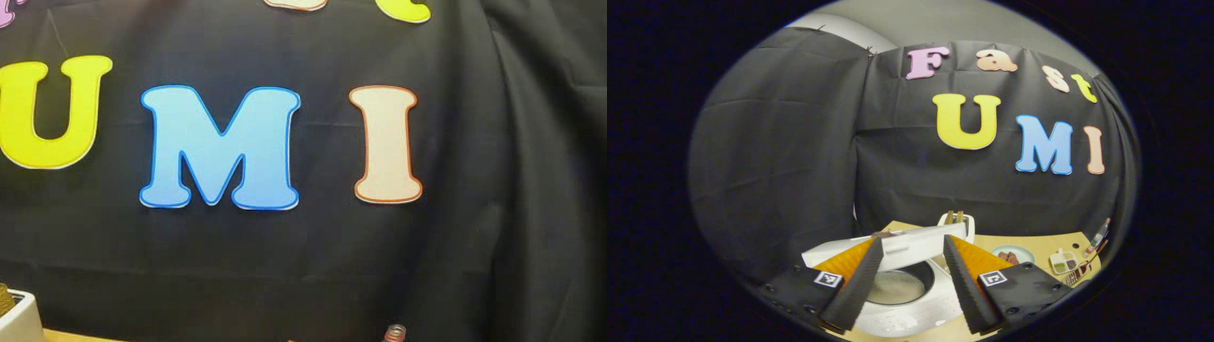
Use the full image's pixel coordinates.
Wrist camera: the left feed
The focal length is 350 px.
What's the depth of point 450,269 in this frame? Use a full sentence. The distance from the camera to point 450,269 is 30.7 in.
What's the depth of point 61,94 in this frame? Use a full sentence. The distance from the camera to point 61,94 is 24.5 in.
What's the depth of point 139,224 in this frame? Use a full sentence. The distance from the camera to point 139,224 is 26.1 in.
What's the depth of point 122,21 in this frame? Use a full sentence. The distance from the camera to point 122,21 is 26.6 in.
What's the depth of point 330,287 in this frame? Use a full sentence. The distance from the camera to point 330,287 is 29.8 in.
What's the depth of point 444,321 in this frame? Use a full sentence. The distance from the camera to point 444,321 is 29.6 in.
